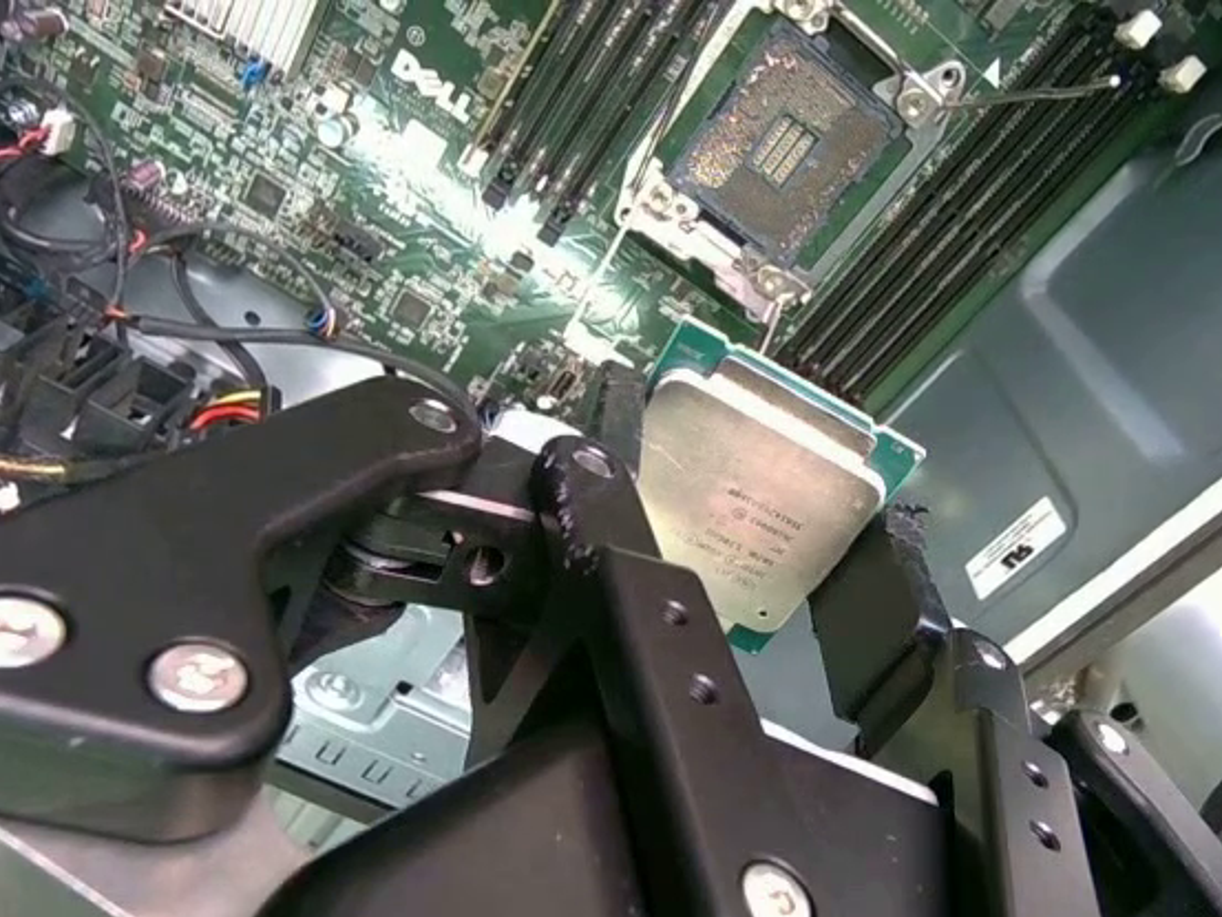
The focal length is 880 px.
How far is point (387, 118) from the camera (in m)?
0.28
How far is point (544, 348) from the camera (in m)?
0.32
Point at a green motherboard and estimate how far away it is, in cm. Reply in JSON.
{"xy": [524, 186], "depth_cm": 28.7}
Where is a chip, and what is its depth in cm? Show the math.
Location: (801, 131)
Endpoints: (719, 221), (846, 71)
Apparent size = sqrt((846 - 719)^2 + (221 - 71)^2) = 197 px
Physical size ≈ 5.9 cm
Distance = focal length * physical size / apparent size = 880 * 5.9 / 197 = 26.4 cm
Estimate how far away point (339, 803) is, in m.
0.35
